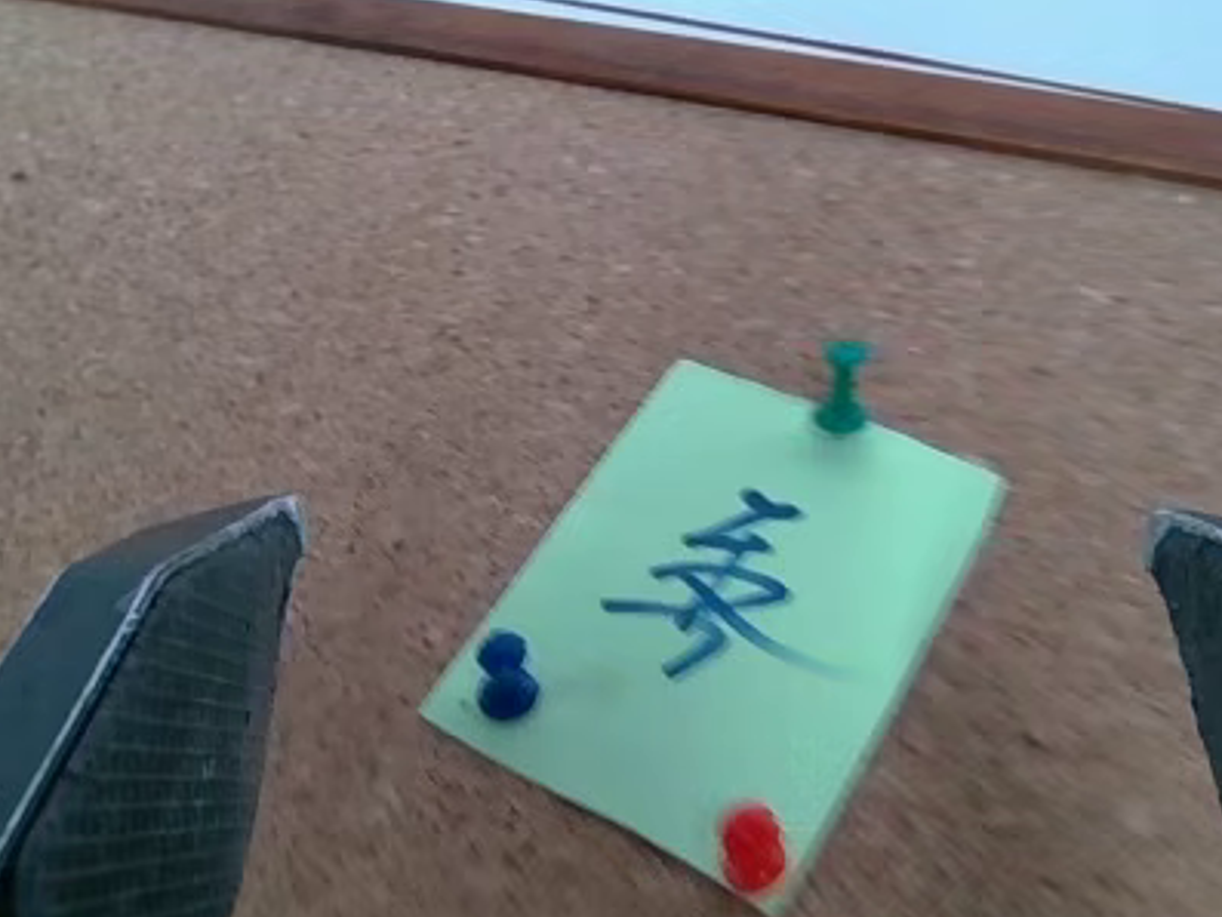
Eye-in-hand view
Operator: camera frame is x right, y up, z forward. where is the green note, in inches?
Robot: (0.4, -1.2, 6.0)
